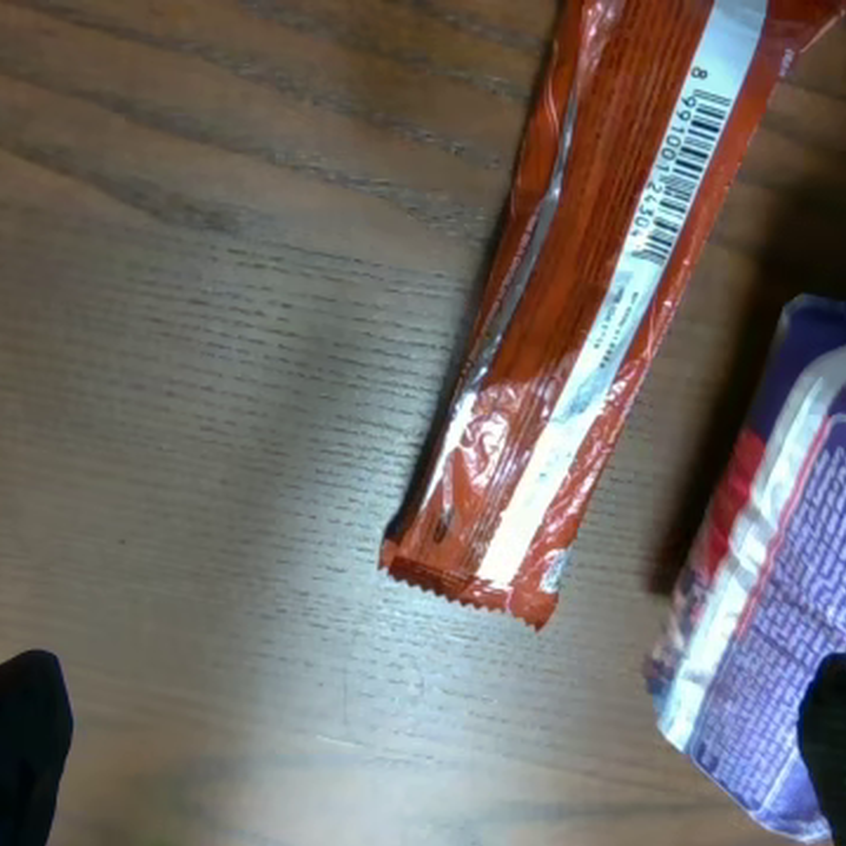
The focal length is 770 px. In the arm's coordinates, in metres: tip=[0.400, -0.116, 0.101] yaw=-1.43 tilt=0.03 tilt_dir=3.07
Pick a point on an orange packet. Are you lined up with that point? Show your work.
Orange packet: at (670, 67)
Where the gripper would land: (432, 351)
Error right in the picture ~ 0.041 m
Error up in the picture ~ 0.068 m
Picture right, in the arm's axes = (cos(yaw), sin(yaw)) = (cos(-1.43), sin(-1.43)) = (0.140, -0.990)
Picture up, in the arm's axes = (-sin(yaw), cos(yaw)) = (0.990, 0.140)
Move = error right * picture right + error up * picture up = 0.041 * (0.140, -0.990) + 0.068 * (0.990, 0.140) = (0.073, -0.031) m
New position = tip + move = (0.400, -0.116) + (0.073, -0.031) = (0.473, -0.147) m
Length of the move = sqrt(0.073**2 + (-0.031)**2) = 0.079 m
Lined up (within 0.02 m)? 0.079 >= 0.02, so no
